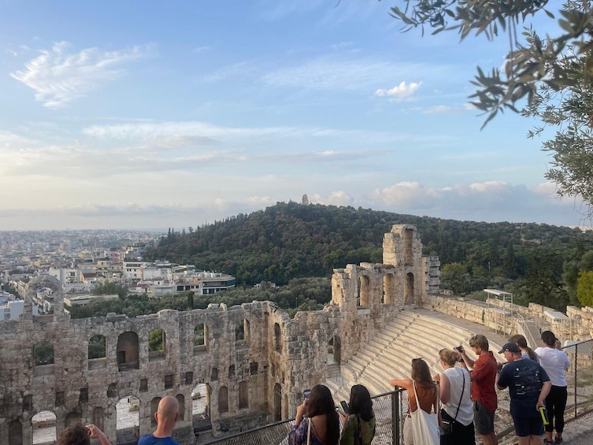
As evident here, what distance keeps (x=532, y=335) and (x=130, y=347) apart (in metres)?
16.7

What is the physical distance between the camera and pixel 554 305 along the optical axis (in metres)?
29.1

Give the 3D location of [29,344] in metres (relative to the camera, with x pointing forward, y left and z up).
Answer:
(17.47, 10.61, -4.86)

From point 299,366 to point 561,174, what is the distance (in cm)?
1392

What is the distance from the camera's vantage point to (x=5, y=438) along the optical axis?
17318 mm

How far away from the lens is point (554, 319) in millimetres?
16491

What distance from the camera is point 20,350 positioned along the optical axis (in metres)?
17.3

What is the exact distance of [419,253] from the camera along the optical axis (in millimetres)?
24309

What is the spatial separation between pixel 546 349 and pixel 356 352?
1579cm

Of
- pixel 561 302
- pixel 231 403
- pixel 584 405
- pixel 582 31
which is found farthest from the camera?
pixel 561 302

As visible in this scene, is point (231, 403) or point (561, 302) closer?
point (231, 403)

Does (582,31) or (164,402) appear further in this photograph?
(164,402)

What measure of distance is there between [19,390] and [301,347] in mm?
11396

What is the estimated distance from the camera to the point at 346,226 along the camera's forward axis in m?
73.0

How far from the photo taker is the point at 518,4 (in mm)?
3655

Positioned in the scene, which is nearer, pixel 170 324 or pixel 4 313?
pixel 170 324

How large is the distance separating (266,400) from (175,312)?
661 centimetres

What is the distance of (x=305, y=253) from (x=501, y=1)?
57.4m

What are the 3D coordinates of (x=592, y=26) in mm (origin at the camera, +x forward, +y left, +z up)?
(3487, -2373, 1571)

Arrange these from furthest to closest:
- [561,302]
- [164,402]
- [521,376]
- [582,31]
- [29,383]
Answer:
1. [561,302]
2. [29,383]
3. [521,376]
4. [164,402]
5. [582,31]

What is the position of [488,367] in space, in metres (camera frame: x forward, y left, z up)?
(5.87, -2.59, -1.95)

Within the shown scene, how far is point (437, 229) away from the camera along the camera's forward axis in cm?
7127

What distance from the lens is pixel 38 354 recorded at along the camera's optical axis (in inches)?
1129
